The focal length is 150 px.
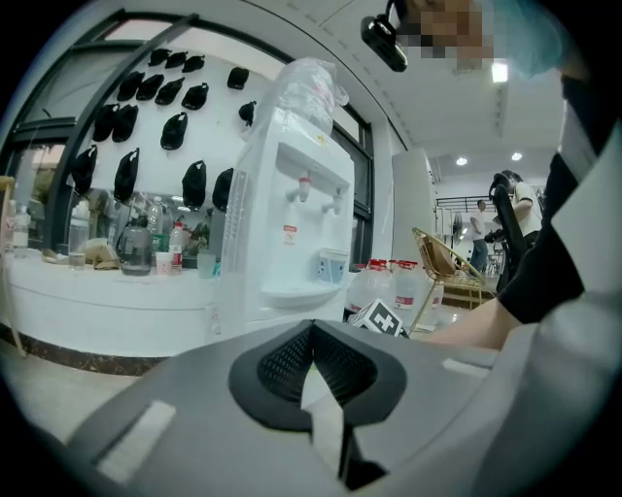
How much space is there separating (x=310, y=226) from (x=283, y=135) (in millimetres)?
210

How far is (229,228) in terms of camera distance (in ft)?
1.157

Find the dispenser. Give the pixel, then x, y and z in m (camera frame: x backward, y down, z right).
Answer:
[291, 233], at (-0.313, -0.026, -0.041)

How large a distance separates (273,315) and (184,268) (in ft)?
1.986

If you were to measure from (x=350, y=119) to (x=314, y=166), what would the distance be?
1.950 meters

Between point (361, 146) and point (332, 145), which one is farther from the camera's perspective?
point (361, 146)

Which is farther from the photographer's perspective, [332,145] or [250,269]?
[332,145]

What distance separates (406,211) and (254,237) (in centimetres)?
164.6

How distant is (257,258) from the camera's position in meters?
0.233

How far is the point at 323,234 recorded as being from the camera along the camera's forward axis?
37.6cm

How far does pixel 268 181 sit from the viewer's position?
24.3 cm

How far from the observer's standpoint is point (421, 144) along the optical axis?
208.5 centimetres

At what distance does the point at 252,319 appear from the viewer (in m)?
0.231

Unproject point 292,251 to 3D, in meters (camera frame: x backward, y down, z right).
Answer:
(-0.314, 0.014, -0.039)

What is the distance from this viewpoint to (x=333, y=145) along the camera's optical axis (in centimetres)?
35.6

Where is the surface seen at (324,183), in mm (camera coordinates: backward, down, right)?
(-368, -162, 37)

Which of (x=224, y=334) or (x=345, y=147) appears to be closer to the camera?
(x=224, y=334)

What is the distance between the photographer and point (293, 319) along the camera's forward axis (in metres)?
0.289
